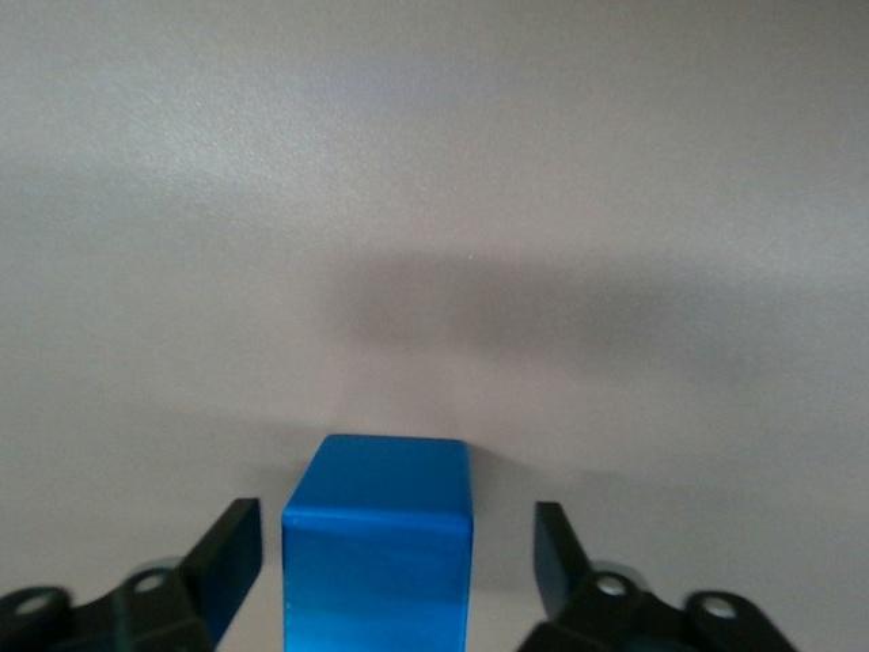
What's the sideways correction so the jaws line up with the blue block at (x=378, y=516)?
left: 0.4 cm

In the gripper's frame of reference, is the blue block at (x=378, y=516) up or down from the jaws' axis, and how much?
up: 1.6 cm

